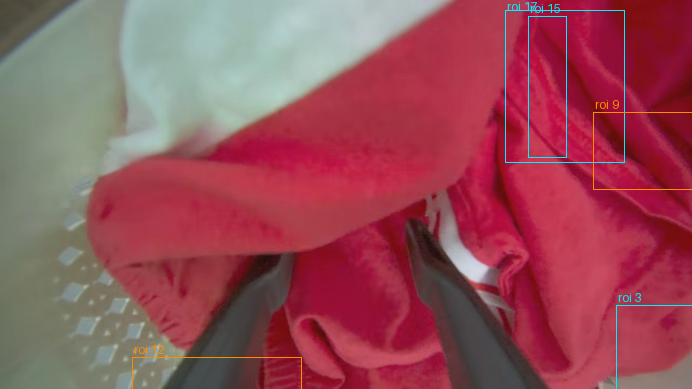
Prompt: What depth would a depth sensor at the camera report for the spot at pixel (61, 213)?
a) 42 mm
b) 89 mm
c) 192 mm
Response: b

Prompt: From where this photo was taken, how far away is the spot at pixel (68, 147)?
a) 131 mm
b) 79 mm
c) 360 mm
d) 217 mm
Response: b

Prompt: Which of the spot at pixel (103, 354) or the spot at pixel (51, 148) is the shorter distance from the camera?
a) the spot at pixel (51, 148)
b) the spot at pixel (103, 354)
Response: a

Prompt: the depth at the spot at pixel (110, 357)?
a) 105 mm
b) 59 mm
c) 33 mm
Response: a

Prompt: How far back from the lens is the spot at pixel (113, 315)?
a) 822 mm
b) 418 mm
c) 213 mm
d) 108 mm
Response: d

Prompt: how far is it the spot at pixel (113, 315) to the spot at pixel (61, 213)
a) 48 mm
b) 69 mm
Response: a

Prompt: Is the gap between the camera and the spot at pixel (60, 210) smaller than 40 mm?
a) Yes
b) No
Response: b

